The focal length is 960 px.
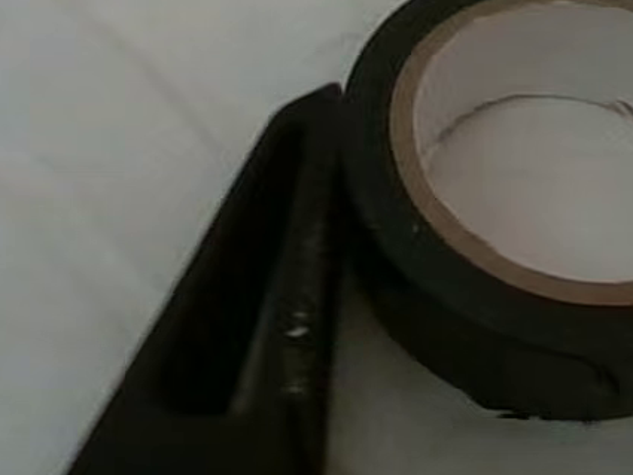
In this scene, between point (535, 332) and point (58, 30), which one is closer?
point (535, 332)

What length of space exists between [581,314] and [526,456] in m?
0.02

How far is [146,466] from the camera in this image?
3.03 inches

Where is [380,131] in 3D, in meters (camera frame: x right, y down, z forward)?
(0.007, -0.011, 0.102)

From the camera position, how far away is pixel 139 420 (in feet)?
0.26

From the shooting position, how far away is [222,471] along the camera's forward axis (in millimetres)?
76

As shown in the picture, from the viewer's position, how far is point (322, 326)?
0.306 feet

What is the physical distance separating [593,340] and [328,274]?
2.6 centimetres

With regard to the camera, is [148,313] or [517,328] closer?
[517,328]

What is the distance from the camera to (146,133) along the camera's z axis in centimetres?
12.8

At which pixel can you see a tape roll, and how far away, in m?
(583, 179), 0.116 m

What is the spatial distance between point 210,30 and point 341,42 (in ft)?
0.06

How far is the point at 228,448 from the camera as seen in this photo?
0.08 meters

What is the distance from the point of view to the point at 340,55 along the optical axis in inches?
5.08

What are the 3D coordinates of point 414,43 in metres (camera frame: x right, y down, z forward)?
(0.011, -0.022, 0.108)

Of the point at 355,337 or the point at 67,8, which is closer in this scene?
the point at 355,337

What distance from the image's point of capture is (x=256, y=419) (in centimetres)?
7.9

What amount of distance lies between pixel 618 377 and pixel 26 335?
66 millimetres
